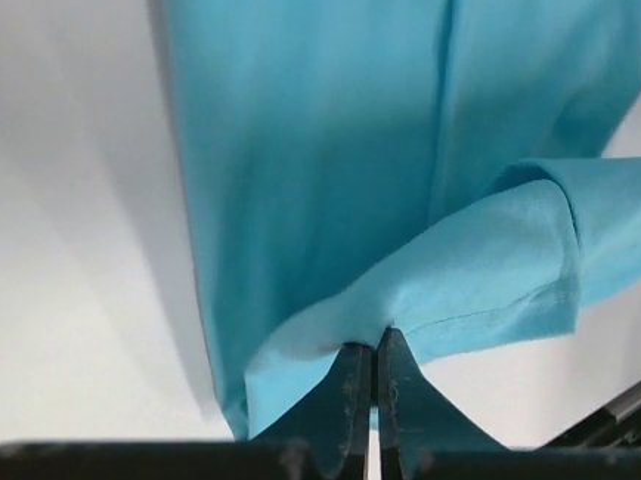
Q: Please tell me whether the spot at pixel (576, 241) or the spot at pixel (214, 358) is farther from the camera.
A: the spot at pixel (214, 358)
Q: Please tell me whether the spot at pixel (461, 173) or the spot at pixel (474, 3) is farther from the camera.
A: the spot at pixel (461, 173)
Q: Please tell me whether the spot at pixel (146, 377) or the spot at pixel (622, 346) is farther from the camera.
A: the spot at pixel (622, 346)
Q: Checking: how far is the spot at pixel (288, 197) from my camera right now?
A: ~20.8 centimetres
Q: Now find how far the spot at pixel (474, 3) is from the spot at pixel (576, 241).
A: ~9.0 centimetres
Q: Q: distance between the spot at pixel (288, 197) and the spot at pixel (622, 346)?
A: ~31.5 centimetres
